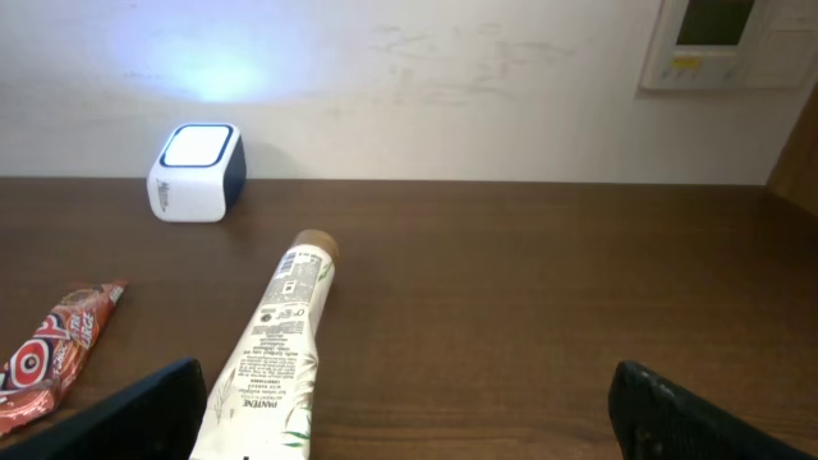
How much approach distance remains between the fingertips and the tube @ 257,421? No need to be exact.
0.10 m
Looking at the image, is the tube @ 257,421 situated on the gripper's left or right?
left
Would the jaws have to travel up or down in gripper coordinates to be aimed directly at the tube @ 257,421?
down
